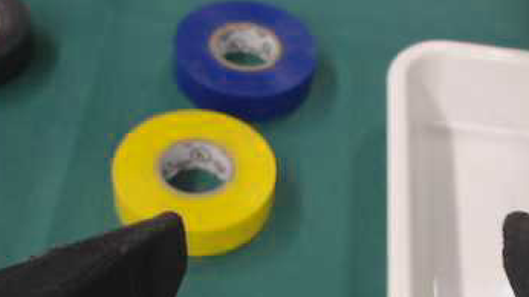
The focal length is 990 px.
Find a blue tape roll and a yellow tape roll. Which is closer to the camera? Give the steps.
Blue tape roll: pixel (245, 52), depth ≈ 52.4 cm
Yellow tape roll: pixel (178, 147), depth ≈ 45.3 cm
Depths: 45.3 < 52.4
Answer: yellow tape roll
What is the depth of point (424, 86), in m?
0.494
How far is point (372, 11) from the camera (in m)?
0.561
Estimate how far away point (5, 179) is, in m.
0.448
